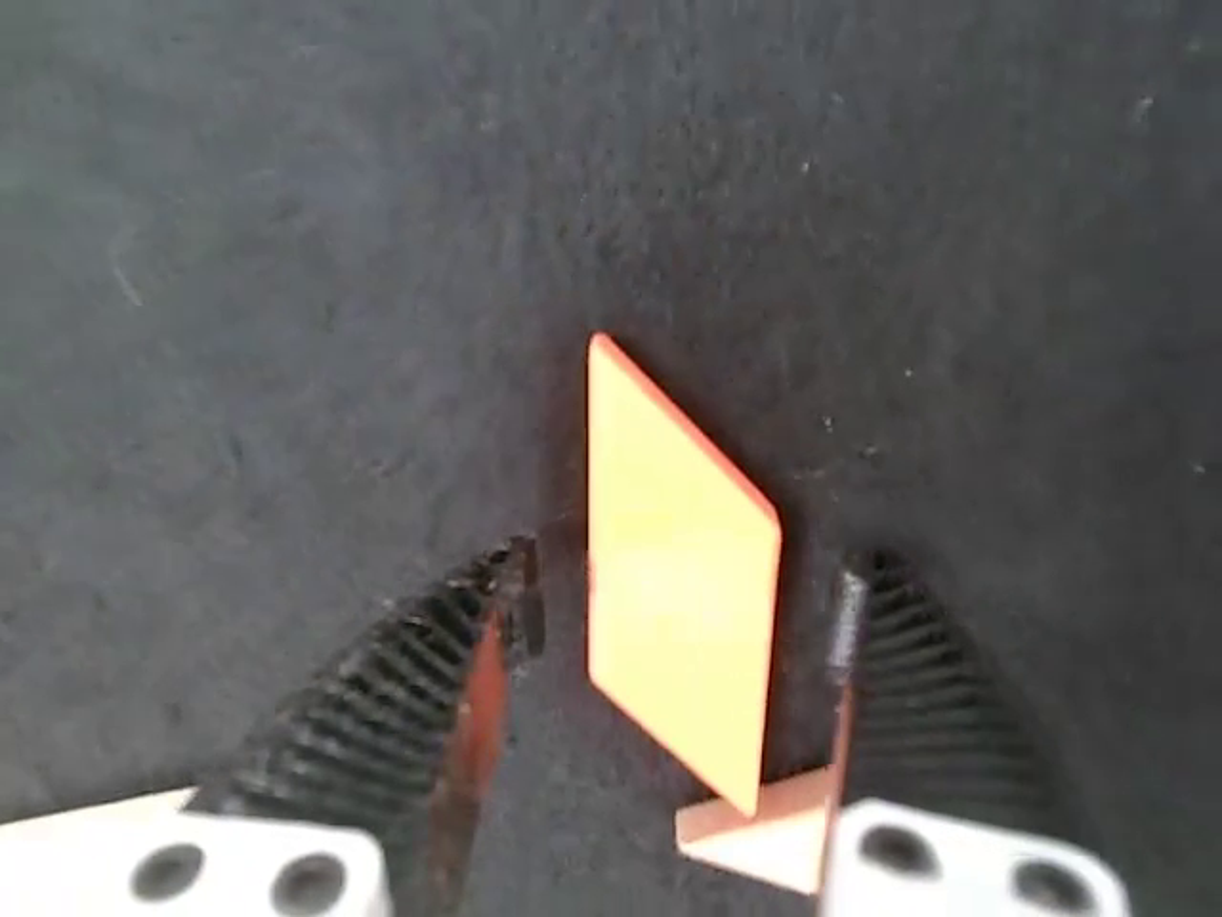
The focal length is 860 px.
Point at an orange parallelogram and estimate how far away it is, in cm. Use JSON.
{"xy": [684, 535], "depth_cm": 12.3}
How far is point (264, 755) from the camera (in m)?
0.087
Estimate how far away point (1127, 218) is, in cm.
10.6
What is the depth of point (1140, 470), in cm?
11.7
